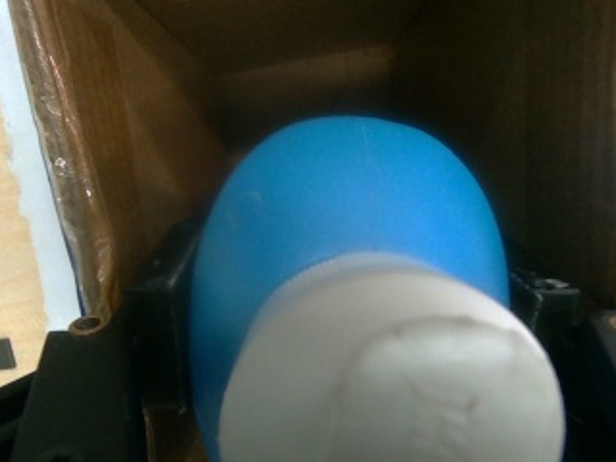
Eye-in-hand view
camera depth of the point at <120, 181>: 3 in
measured depth of the point at <131, 97>: 4 in
Euclidean distance the point at <47, 237> to the point at <120, 181>: 8 in
the point at <25, 328> camera distance: 10 in
the point at <62, 62> vs the point at <359, 51> closest: the point at <62, 62>
the point at <47, 237> observed depth: 10 in
estimated 3D distance, the point at <25, 328> to the point at <359, 51>: 10 in
